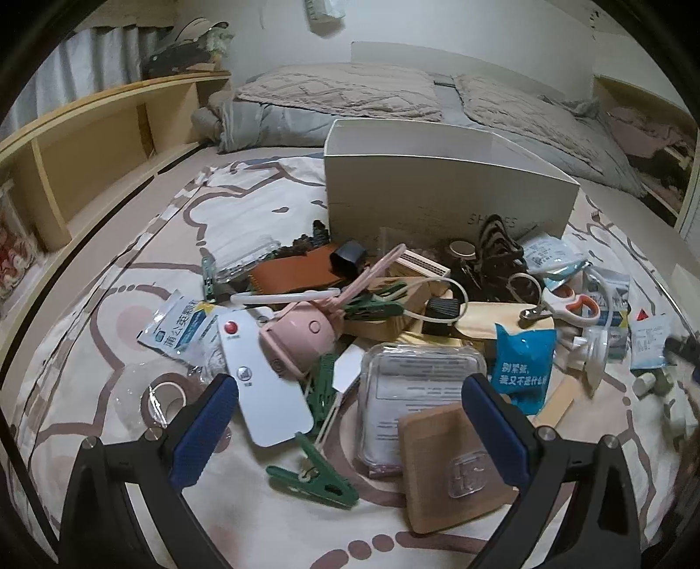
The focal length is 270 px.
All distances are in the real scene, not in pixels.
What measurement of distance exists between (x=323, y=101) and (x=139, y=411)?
0.87m

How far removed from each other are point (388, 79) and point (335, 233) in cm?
87.8

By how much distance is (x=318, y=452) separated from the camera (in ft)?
0.43

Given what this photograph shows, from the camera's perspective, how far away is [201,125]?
68.7cm

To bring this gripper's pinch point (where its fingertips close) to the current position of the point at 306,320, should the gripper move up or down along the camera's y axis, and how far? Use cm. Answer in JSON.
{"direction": "up", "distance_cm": 2.2}

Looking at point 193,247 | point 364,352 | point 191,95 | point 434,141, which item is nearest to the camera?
point 364,352

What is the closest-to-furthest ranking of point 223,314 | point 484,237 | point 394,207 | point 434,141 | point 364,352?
point 223,314 < point 364,352 < point 484,237 < point 394,207 < point 434,141

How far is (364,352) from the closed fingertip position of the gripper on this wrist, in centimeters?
5.6

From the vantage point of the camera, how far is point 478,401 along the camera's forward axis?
0.296 ft

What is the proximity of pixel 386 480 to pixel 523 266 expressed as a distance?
0.19 meters

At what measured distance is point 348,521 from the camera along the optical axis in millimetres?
112

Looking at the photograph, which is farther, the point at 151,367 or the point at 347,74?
the point at 347,74

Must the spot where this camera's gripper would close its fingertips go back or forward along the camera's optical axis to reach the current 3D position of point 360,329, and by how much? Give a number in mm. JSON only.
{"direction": "forward", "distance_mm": 57}

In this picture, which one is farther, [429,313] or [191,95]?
[191,95]

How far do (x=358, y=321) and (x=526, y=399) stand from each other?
0.449ft

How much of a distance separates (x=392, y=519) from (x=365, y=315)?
0.13 metres

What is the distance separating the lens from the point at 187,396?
0.459 feet

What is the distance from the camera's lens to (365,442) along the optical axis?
0.13 m

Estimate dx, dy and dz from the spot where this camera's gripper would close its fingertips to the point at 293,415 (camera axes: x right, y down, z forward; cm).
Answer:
(-3.1, 3.2, 1.3)

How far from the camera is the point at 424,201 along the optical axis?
24.5cm

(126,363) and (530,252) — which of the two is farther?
(530,252)

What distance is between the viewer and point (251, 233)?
0.33 metres

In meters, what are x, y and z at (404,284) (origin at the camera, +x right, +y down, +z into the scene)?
(0.040, -0.011, 0.184)

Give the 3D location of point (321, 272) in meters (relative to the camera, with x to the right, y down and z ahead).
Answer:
(-0.021, -0.023, 0.223)

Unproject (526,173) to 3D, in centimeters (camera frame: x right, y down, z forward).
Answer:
(18.6, -13.1, 21.1)

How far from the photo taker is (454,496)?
105 mm

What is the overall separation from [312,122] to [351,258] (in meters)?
0.68
